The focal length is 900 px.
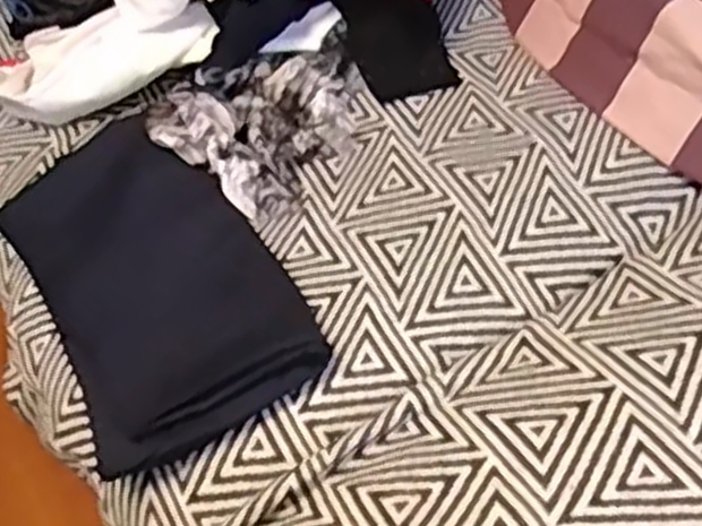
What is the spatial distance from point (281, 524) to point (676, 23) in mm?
550

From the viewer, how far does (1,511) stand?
3.785 ft

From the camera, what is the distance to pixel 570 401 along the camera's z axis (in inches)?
26.29

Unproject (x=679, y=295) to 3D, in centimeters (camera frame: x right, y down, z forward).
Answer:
(26.7, 2.7, 71.7)

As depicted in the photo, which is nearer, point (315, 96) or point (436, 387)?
point (436, 387)

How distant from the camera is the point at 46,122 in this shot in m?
1.028

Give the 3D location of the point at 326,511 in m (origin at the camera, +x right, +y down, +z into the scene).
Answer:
(-0.018, 0.189, 0.685)

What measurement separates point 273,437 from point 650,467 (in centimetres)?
29.3

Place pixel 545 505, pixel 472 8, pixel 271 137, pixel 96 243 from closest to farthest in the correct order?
1. pixel 545 505
2. pixel 96 243
3. pixel 271 137
4. pixel 472 8

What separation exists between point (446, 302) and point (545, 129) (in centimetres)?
21.7

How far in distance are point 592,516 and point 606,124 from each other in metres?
0.406

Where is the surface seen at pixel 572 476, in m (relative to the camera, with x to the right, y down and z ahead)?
(0.156, 0.151, 0.624)

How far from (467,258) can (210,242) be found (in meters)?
0.230

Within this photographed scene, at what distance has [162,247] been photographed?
818 mm

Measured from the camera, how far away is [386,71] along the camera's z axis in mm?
964

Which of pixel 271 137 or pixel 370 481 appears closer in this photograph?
pixel 370 481

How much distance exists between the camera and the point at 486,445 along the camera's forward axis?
0.670 m

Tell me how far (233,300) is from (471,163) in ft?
0.870

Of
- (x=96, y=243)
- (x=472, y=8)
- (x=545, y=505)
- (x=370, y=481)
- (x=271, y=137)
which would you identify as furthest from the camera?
(x=472, y=8)

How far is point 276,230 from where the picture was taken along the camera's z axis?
34.22 inches

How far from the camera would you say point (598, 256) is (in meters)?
0.790

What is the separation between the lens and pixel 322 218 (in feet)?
2.838
